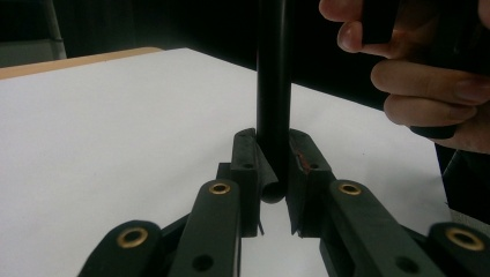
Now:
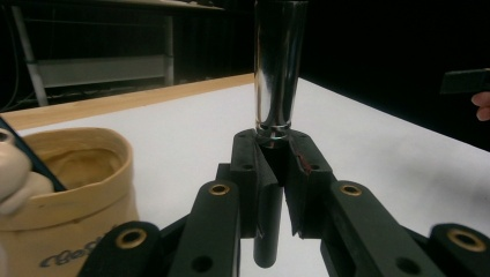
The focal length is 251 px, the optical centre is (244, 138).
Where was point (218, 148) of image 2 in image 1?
[34, 141]
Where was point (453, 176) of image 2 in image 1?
[336, 135]
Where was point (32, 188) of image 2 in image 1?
out of view
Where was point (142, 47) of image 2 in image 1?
[15, 30]
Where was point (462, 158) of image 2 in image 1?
[347, 116]
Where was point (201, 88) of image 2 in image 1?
[55, 67]
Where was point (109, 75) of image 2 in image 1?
out of view
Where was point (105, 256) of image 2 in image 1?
on the gripper
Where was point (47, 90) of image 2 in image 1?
out of view
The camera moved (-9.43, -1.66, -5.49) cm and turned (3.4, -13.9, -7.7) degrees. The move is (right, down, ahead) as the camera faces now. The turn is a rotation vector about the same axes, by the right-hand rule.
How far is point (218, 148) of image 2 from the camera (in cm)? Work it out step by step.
In image 1: (34, 141)
Lens distortion: small
Without the rotation = (34, 141) rotated by (-3.4, 13.9, 7.7) degrees = (122, 134)
Disparity in x = 122 − 218 = -96 px
Pixels from centre = 122 − 244 = -122 px
Depth = (focal length × move right − pixels from centre × move ahead) / disparity = (251 × (-9.43) − (-122) × (-5.49)) / (-96) = (-2366.93 − 669.78) / (-96) = -3036.71 / (-96) = 31.6 cm
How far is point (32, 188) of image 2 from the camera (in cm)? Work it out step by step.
In image 1: out of view, so can't triangulate
Depth by eye ≈ 11.9 cm
